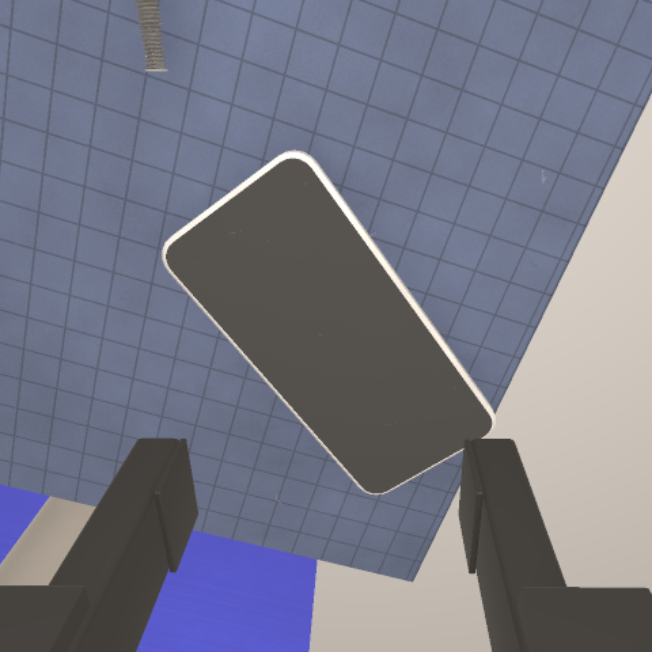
Operator: Is the bolt at column 151, row 34 on the left or right of the gripper as seen in the photo?
a: left b: right
Robot: a: left
Operator: Is the gripper currently to the right of the spot at pixel column 224, row 18, so that it must move left?
a: No b: Yes
Robot: b: Yes
Operator: What left-right shift would put the TCP in line with the spot at pixel column 530, row 179?
a: 0.073 m to the right b: 0.073 m to the left
Robot: a: 0.073 m to the right
